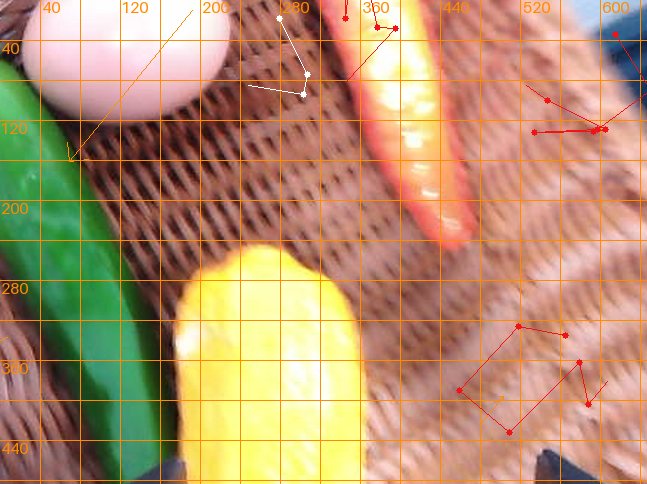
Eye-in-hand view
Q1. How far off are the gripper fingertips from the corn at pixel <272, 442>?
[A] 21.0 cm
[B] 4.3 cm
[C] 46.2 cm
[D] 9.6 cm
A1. B

